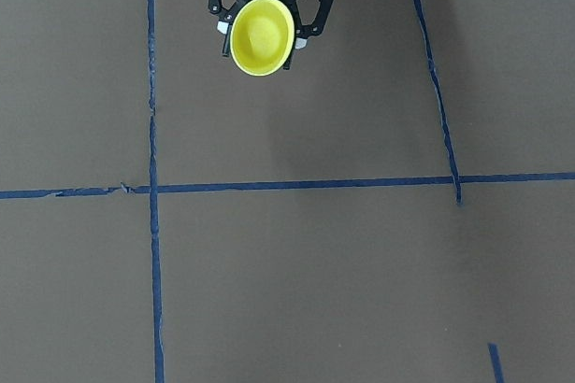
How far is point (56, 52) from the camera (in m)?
0.913
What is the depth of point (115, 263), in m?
0.793
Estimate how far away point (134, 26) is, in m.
0.929
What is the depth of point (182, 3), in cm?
95.0
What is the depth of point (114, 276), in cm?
78.8
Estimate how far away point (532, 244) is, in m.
0.824
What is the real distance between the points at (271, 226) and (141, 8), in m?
0.367
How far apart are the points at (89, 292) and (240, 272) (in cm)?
18.6
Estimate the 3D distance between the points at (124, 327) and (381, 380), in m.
0.307
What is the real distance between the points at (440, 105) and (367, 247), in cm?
23.7
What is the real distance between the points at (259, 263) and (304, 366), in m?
0.128
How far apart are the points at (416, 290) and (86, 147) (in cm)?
45.6
